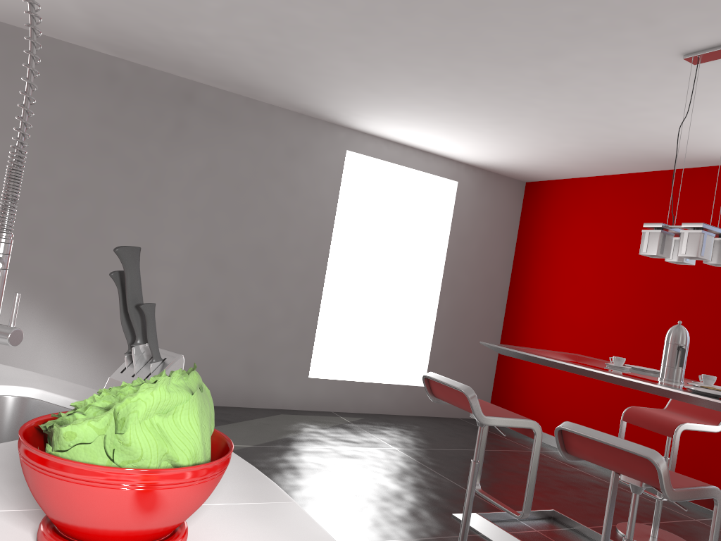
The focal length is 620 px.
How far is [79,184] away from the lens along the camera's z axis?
4648 mm

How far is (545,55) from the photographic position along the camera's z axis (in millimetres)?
3392

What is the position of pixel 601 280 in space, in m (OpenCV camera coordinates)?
(2.21, 0.09, 5.73)

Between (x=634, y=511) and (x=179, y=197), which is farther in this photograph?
(x=179, y=197)

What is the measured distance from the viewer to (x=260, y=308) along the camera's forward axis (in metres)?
5.40

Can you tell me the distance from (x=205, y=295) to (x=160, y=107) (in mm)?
1534

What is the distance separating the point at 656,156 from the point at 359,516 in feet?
11.9

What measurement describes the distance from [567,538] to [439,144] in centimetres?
352

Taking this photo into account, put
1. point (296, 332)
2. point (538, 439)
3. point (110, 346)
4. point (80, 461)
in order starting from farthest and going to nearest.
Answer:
1. point (296, 332)
2. point (110, 346)
3. point (538, 439)
4. point (80, 461)

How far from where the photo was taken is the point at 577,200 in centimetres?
612

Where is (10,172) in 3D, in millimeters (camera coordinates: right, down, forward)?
(-752, -210, 1343)

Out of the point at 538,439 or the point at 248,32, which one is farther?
the point at 248,32

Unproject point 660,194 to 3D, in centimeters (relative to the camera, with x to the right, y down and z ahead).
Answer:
(257, -65, 534)

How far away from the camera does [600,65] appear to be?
3.40 meters

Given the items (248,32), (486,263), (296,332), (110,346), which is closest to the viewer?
(248,32)

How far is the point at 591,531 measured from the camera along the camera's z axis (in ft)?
11.6

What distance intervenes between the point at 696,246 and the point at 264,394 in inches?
148

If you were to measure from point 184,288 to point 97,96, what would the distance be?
1591 millimetres

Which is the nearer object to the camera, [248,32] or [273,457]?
[248,32]

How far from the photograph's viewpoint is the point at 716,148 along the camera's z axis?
4.51 metres

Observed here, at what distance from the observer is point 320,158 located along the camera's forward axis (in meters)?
5.59

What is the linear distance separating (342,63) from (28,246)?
8.55 ft

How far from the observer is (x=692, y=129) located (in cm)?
420
